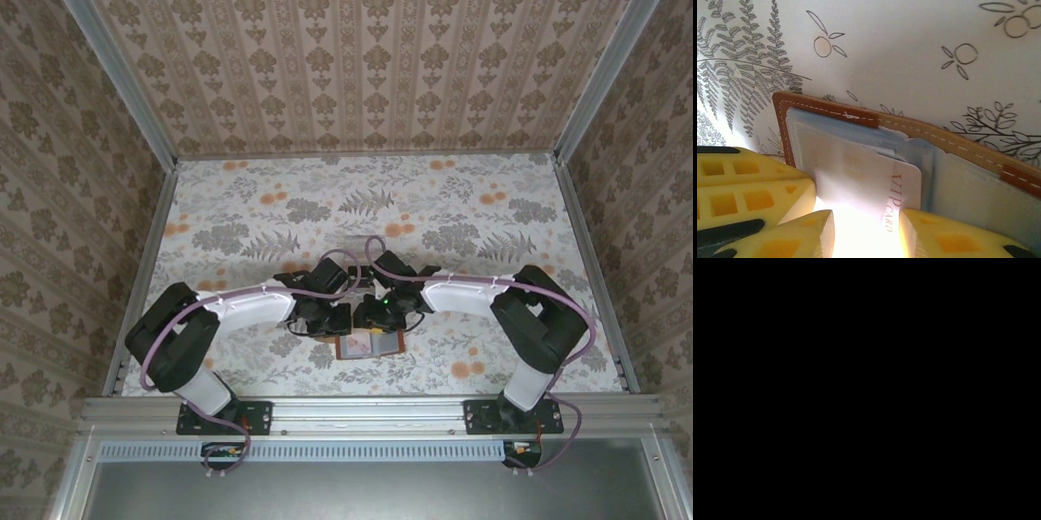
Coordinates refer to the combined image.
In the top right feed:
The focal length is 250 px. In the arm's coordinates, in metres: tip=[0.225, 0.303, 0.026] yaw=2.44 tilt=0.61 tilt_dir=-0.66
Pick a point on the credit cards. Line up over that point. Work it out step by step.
Credit cards: pixel (864, 177)
Where the gripper would land: (878, 209)
Gap right in the picture ≈ -0.007 m
Gap up in the picture ≈ 0.013 m
Picture right, in the arm's axes = (cos(yaw), sin(yaw)) = (cos(2.44), sin(2.44)) = (-0.764, 0.645)
Picture up, in the arm's axes = (-sin(yaw), cos(yaw)) = (-0.645, -0.764)
Move = gap right × picture right + gap up × picture up = -0.007 × (-0.764, 0.645) + 0.013 × (-0.645, -0.764) = (-0.003, -0.014) m
Target = tip + move = (0.225, 0.303) + (-0.003, -0.014) = (0.222, 0.289) m
Distance to move = √((-0.003)² + (-0.014)²) = 0.014 m
Already lined up (within 0.02 m)? 0.014 < 0.02, so yes
